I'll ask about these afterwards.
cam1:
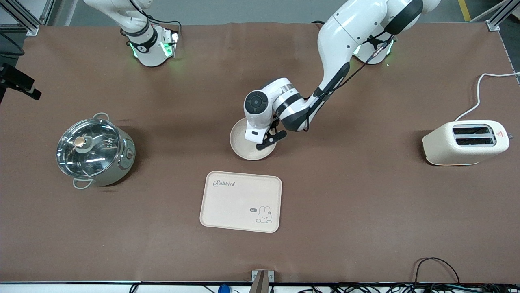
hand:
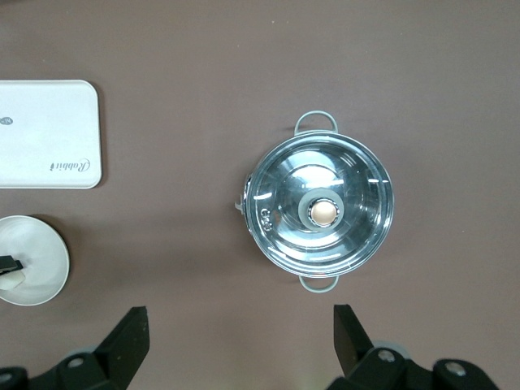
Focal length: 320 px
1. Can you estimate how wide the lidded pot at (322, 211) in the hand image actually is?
roughly 242mm
